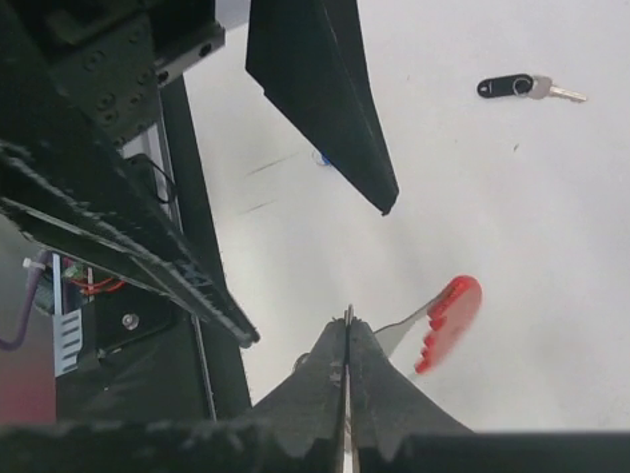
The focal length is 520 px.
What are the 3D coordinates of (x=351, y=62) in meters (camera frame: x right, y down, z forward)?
(0.012, -0.053, 0.164)

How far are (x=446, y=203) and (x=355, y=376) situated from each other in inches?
13.55

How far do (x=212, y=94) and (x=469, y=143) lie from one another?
279 mm

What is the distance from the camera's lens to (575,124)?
42.5 cm

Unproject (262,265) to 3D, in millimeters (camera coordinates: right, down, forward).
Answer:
(-44, 25, 448)

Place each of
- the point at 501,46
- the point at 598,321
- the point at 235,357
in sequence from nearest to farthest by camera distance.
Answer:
the point at 598,321 → the point at 235,357 → the point at 501,46

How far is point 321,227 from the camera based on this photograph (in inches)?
17.66

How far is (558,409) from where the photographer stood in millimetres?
326

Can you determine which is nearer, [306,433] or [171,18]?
[306,433]

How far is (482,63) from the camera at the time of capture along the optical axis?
48.5cm

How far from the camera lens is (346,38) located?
161mm

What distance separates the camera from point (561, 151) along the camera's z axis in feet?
1.367

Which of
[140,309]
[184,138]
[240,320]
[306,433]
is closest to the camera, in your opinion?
[306,433]

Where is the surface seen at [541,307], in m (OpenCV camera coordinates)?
(0.163, 0.051, 0.361)

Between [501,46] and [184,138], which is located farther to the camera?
[184,138]

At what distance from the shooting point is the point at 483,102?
0.463m

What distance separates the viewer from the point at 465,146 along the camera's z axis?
0.446 metres

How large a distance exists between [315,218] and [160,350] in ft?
0.556

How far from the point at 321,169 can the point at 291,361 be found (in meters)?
0.178

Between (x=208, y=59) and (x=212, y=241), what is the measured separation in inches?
9.29

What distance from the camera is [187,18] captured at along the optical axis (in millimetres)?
187

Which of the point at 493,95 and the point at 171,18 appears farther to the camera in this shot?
the point at 493,95

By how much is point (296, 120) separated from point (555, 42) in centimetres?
38.3
